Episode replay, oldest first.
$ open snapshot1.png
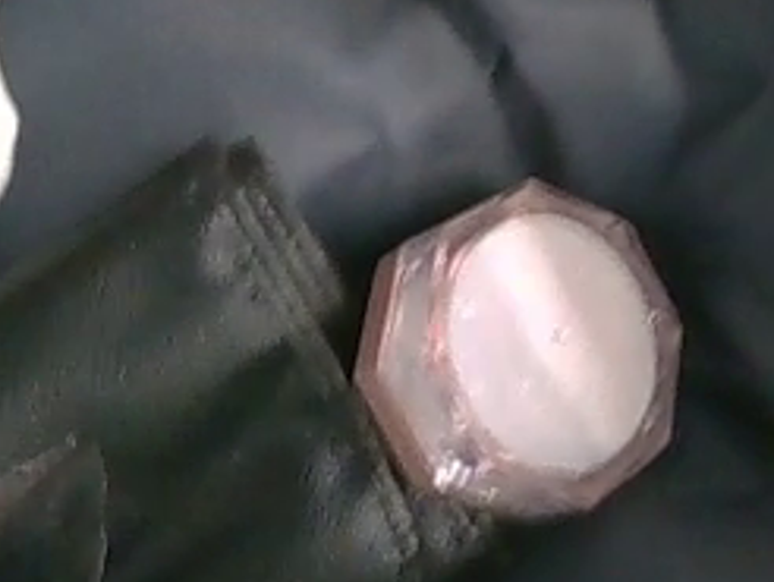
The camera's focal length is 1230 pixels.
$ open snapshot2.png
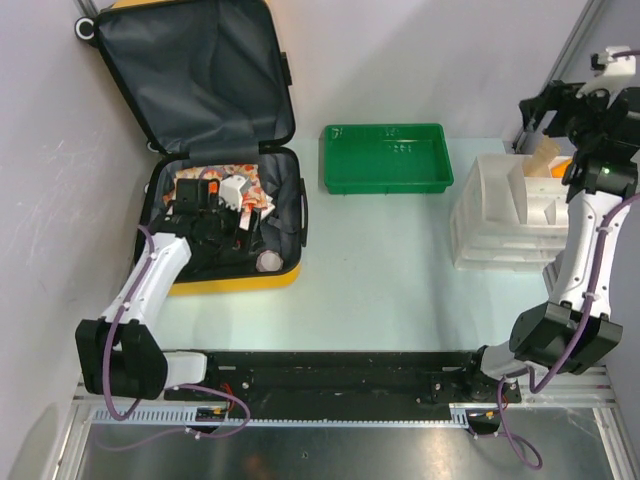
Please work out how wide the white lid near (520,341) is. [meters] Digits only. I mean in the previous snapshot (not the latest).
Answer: 0.068
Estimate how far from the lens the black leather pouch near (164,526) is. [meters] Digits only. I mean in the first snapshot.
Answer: 0.252
